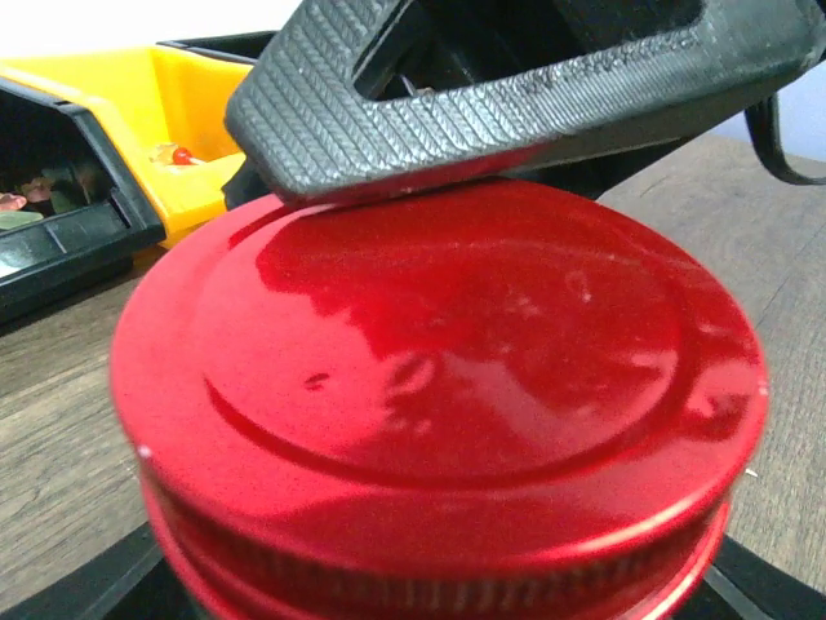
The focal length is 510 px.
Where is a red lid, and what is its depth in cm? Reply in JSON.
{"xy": [452, 393], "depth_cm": 4.8}
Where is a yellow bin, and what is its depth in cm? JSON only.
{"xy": [152, 97], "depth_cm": 39.7}
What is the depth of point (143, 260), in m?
0.272
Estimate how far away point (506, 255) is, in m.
0.067
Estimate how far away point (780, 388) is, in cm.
20.5
